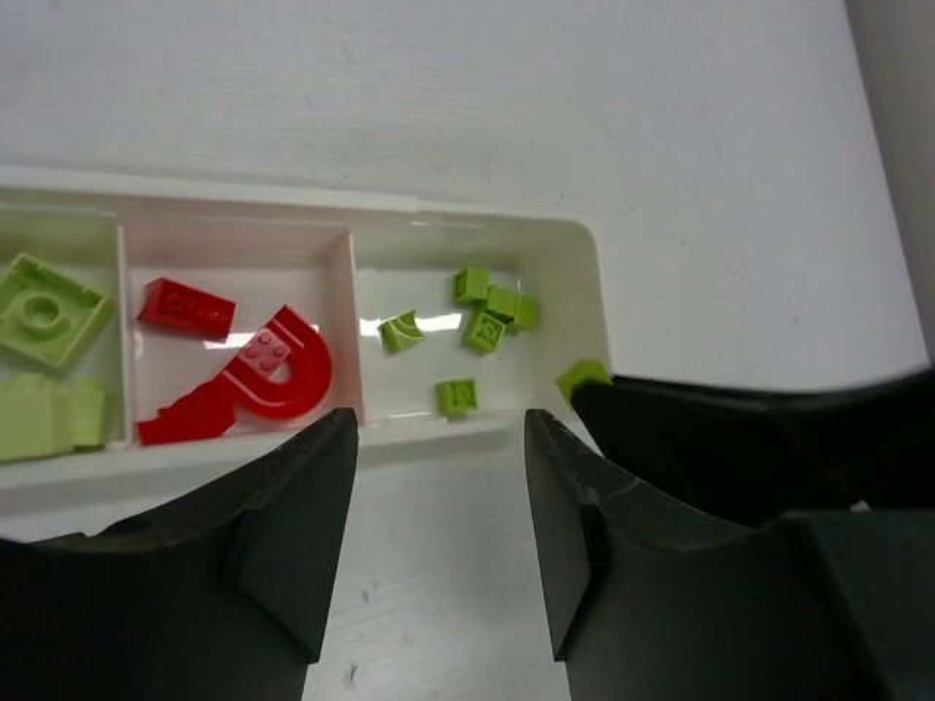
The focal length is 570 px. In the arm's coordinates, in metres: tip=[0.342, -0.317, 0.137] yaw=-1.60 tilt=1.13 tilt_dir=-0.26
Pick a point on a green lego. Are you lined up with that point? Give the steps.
Green lego: at (53, 317)
Where the gripper would land if lowered straight down: (372, 435)
Error right in the picture ≈ -0.111 m
Error up in the picture ≈ 0.044 m
Picture right, in the arm's axes = (cos(yaw), sin(yaw)) = (cos(-1.60), sin(-1.60)) = (-0.029, -1.000)
Picture up, in the arm's axes = (-sin(yaw), cos(yaw)) = (1.000, -0.029)
Move = error right * picture right + error up * picture up = -0.111 * (-0.029, -1.000) + 0.044 * (1.000, -0.029) = (0.047, 0.110) m
Goal = tip + move = (0.342, -0.317) + (0.047, 0.110) = (0.389, -0.207) m
Distance to move = sqrt(0.047^2 + 0.110^2) = 0.120 m
Lined up (within 0.02 m)? 0.120 >= 0.02, so no
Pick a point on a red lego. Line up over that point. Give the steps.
Red lego: at (180, 307)
Where the gripper would land if lowered straight down: (372, 435)
Error right in the picture ≈ -0.070 m
Error up in the picture ≈ 0.052 m
Picture right, in the arm's axes = (cos(yaw), sin(yaw)) = (cos(-1.60), sin(-1.60)) = (-0.029, -1.000)
Picture up, in the arm's axes = (-sin(yaw), cos(yaw)) = (1.000, -0.029)
Move = error right * picture right + error up * picture up = -0.070 * (-0.029, -1.000) + 0.052 * (1.000, -0.029) = (0.054, 0.068) m
Goal = tip + move = (0.342, -0.317) + (0.054, 0.068) = (0.396, -0.249) m
Distance to move = sqrt(0.054^2 + 0.068^2) = 0.087 m
Lined up to begin with (within 0.02 m)? 0.087 >= 0.02, so no
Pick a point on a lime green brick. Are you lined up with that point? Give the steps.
Lime green brick: at (586, 371)
Where the gripper would land if lowered straight down: (372, 435)
Error right in the picture ≈ 0.081 m
Error up in the picture ≈ 0.025 m
Picture right, in the arm's axes = (cos(yaw), sin(yaw)) = (cos(-1.60), sin(-1.60)) = (-0.029, -1.000)
Picture up, in the arm's axes = (-sin(yaw), cos(yaw)) = (1.000, -0.029)
Move = error right * picture right + error up * picture up = 0.081 * (-0.029, -1.000) + 0.025 * (1.000, -0.029) = (0.023, -0.082) m
Goal = tip + move = (0.342, -0.317) + (0.023, -0.082) = (0.365, -0.399) m
Distance to move = sqrt(0.023^2 + (-0.082)^2) = 0.085 m
Lined up (within 0.02 m)? 0.085 >= 0.02, so no
